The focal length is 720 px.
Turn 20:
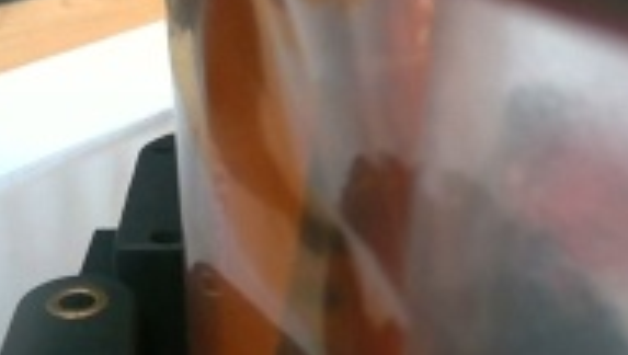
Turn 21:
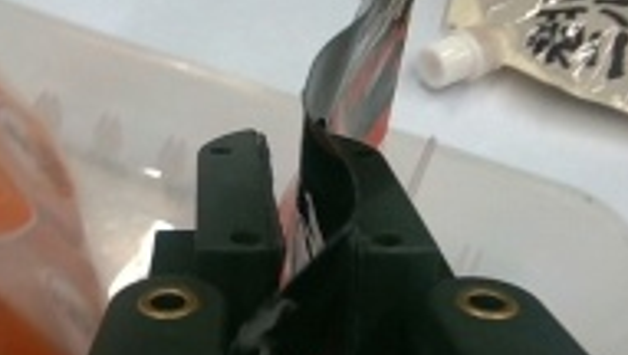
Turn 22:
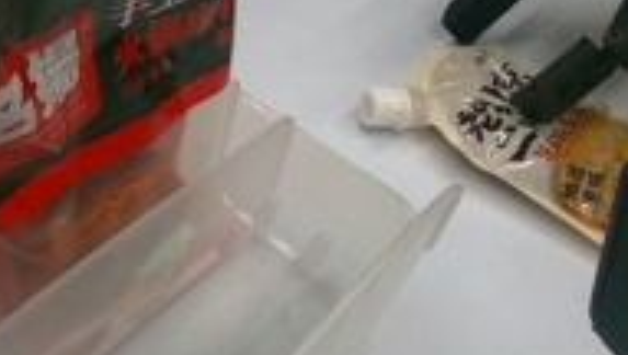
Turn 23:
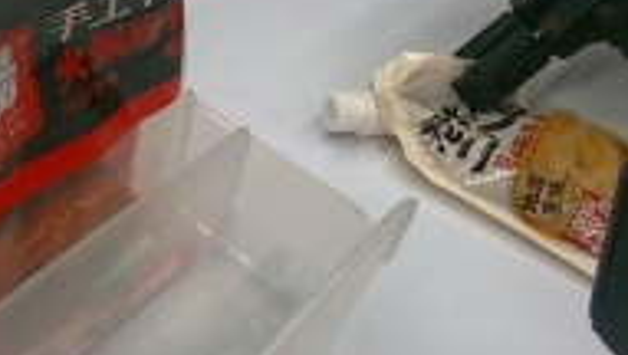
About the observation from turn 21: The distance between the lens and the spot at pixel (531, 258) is 214 millimeters.
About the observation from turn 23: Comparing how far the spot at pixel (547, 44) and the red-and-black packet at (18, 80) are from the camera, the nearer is the red-and-black packet at (18, 80).
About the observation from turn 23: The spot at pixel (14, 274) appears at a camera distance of 173 millimeters.
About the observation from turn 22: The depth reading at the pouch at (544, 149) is 318 millimeters.
